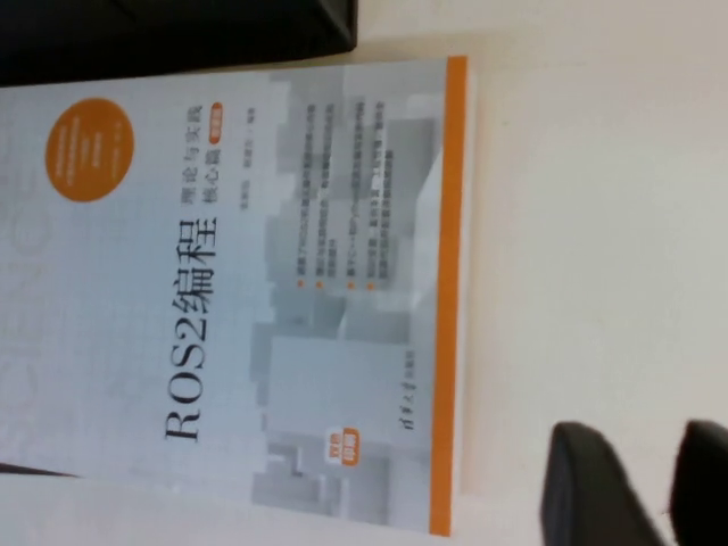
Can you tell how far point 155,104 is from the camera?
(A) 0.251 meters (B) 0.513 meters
(A)
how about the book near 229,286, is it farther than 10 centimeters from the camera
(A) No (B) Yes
(B)
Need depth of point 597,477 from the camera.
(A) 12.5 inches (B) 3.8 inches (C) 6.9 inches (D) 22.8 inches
(B)
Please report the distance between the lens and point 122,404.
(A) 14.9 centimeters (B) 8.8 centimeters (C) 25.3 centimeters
(C)
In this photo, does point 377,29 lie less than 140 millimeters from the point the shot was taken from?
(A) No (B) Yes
(A)
